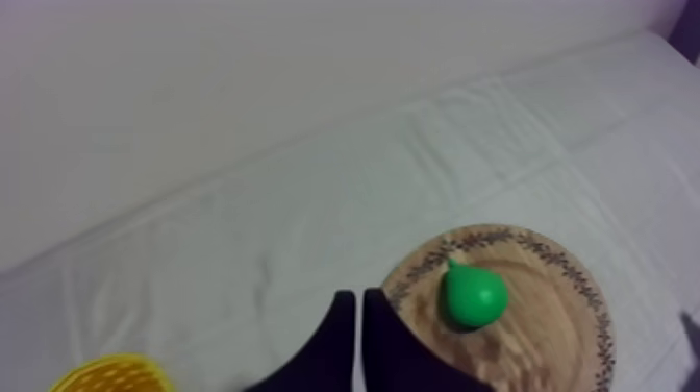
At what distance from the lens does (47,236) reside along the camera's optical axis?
510 mm

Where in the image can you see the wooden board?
[552,333]

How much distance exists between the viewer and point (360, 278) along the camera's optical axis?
519 millimetres

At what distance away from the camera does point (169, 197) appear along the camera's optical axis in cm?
58.8

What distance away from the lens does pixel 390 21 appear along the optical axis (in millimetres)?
546

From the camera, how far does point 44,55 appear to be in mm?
346

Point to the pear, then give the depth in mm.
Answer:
(475,294), 449 mm

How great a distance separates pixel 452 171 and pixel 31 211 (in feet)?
2.140

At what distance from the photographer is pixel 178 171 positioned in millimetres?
560

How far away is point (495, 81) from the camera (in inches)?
27.53

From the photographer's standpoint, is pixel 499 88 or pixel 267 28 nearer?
pixel 267 28

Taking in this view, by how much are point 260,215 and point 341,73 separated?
0.239 metres

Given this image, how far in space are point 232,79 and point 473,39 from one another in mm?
414

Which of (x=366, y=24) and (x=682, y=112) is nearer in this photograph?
(x=366, y=24)

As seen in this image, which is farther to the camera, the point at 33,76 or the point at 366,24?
the point at 366,24

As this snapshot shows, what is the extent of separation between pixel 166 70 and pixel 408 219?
38.5 centimetres

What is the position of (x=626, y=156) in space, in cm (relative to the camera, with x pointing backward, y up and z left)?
(-57.0, 7.4, -47.5)

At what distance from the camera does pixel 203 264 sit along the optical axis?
21.22 inches

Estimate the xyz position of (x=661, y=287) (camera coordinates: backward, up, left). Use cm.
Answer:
(-45.0, -12.8, -45.9)
